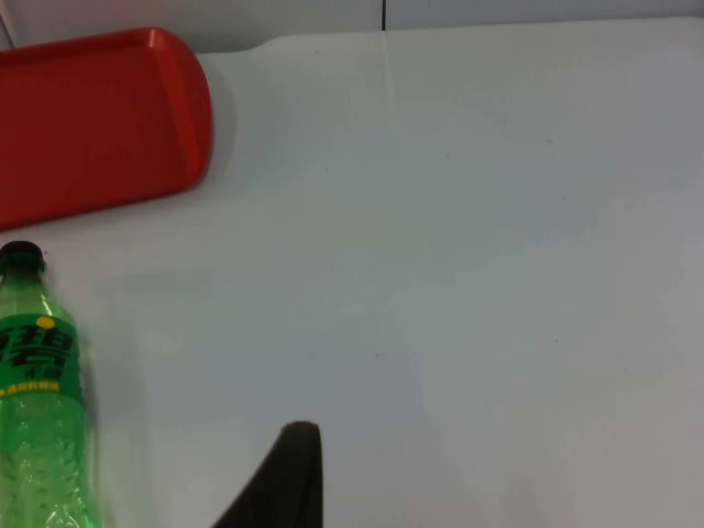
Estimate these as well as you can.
Ranking the spot at (383, 29) and the spot at (675, 332) by depth, the farther comes out as the spot at (383, 29).
The z-distance from the camera to the spot at (432, 151) is 609 millimetres.
By my estimate, the spot at (33, 116) is 640 millimetres from the camera.
The spot at (485, 344) is at a depth of 472 millimetres.
In camera coordinates, the spot at (476, 386) has a depth of 451 millimetres.
The depth at the spot at (235, 365) is 463 millimetres.
